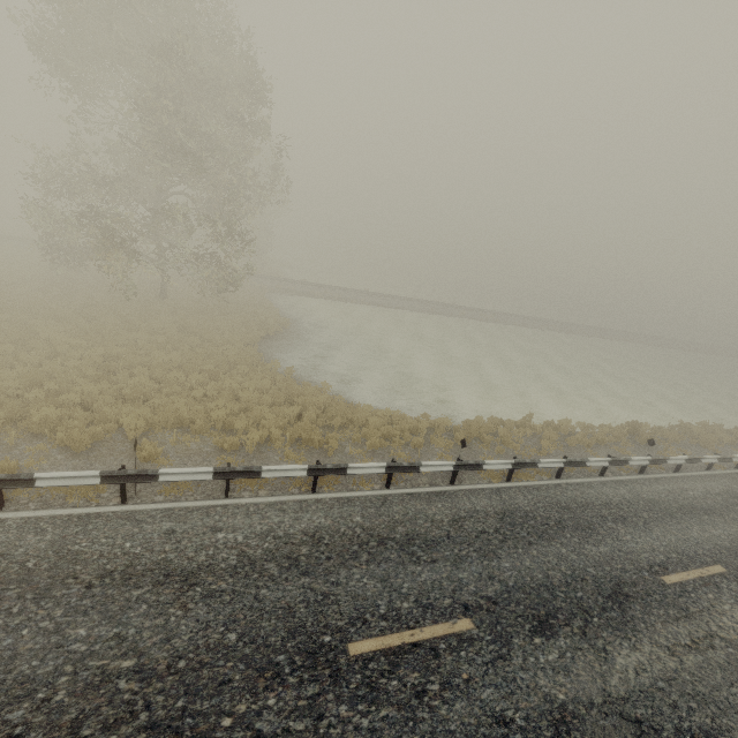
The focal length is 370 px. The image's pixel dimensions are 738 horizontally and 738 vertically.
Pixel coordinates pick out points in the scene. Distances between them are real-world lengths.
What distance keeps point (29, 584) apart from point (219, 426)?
572cm

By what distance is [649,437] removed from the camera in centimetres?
1608

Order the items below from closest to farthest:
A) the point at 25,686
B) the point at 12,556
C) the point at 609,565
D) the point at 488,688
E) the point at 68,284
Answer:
the point at 25,686
the point at 488,688
the point at 12,556
the point at 609,565
the point at 68,284

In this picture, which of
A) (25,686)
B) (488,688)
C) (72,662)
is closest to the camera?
(25,686)

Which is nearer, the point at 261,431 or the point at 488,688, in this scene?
the point at 488,688

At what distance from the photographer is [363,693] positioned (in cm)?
507

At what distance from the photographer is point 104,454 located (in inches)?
357

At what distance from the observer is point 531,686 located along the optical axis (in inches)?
220

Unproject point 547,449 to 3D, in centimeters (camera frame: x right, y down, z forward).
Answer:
(647, 291, 1339)

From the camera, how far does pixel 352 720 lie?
15.7 ft

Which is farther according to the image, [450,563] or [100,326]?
[100,326]

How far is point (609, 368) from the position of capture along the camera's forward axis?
34562mm

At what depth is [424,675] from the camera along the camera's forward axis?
5.45 metres

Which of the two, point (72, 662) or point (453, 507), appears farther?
point (453, 507)

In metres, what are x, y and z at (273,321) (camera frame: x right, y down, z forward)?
(-5.95, -2.99, 23.09)

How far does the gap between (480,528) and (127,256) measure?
19880mm

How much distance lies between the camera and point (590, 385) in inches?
1053

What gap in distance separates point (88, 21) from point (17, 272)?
1418cm

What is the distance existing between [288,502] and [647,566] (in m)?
8.43

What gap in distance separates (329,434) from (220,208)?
51.0ft

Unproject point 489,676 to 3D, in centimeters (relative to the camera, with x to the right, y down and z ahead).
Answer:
(183, 467, 561)

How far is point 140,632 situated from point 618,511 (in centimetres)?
1169

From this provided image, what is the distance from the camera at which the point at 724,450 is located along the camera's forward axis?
696 inches
